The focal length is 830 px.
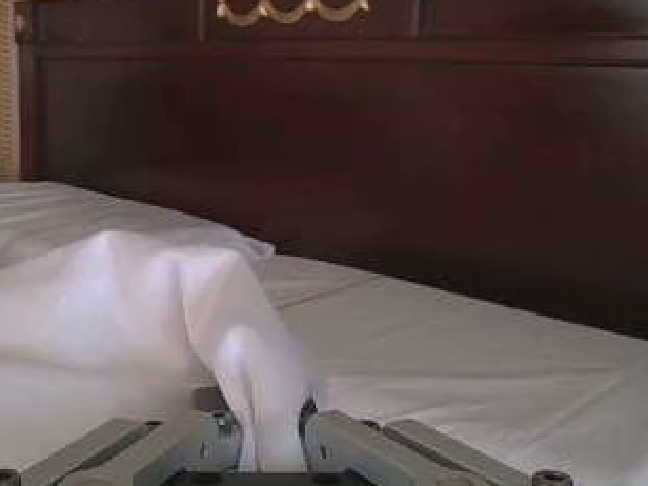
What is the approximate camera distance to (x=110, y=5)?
64.52 inches

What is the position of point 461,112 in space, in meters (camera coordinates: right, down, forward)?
(0.177, -0.172, 1.111)

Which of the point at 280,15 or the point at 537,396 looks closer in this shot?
the point at 537,396

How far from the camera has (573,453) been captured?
0.65 m

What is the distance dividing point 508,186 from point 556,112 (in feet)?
0.37

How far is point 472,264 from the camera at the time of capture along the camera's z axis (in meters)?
1.13

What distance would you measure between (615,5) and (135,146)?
38.94 inches

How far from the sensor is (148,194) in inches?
64.46

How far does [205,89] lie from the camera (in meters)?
1.47

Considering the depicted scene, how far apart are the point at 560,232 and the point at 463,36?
0.28m

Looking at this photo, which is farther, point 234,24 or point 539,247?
point 234,24

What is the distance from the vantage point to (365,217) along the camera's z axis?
125.0 centimetres

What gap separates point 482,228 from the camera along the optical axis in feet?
3.65

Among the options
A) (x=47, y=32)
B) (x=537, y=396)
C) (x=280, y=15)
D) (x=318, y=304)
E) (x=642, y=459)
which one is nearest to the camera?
(x=642, y=459)

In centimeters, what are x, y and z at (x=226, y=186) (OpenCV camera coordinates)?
(-17.7, -10.1, 146.0)

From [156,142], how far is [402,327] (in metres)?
0.85

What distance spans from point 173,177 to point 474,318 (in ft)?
2.63

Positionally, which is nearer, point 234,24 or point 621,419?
point 621,419

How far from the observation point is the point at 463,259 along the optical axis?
1.14 meters

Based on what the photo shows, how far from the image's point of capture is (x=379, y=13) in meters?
1.17

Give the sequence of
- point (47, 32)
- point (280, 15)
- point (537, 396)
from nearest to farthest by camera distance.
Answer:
point (537, 396) → point (280, 15) → point (47, 32)

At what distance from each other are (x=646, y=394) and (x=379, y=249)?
540 mm

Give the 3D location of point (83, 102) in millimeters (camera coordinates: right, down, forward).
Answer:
(-534, -313, 1764)
